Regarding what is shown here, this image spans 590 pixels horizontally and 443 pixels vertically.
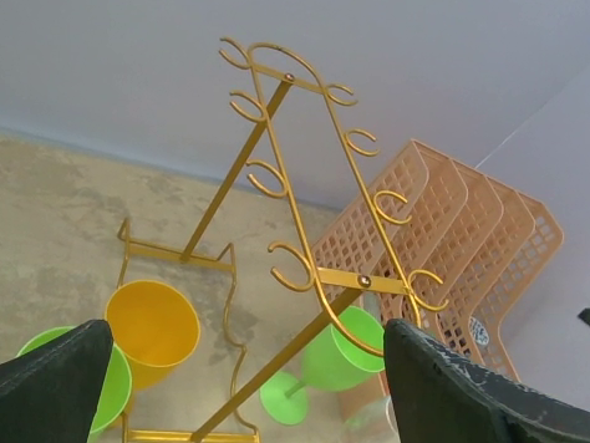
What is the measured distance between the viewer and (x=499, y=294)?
0.870 metres

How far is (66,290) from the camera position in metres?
0.554

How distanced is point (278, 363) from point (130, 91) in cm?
50.1

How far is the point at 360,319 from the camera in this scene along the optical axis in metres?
0.562

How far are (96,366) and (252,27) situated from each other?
0.634 m

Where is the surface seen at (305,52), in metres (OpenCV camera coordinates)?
(0.015, -0.251, 0.738)

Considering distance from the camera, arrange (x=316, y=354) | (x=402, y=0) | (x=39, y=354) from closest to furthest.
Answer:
(x=39, y=354) < (x=316, y=354) < (x=402, y=0)

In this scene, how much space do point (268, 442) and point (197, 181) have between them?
43.9cm

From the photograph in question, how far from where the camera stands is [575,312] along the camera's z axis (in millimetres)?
864

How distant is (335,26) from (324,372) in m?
0.489

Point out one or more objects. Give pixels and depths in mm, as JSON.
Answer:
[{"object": "rack", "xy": [290, 194], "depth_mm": 336}]

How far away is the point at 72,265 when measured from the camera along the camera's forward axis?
0.581 metres

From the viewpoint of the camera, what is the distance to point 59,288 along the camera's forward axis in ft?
1.809

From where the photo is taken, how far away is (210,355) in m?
0.608

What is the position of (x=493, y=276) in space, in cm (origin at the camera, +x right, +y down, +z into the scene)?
(32.9, 9.2, 81.2)

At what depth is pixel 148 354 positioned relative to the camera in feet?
1.499

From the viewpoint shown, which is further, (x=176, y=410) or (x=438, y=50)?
(x=438, y=50)

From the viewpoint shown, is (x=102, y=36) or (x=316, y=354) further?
(x=102, y=36)
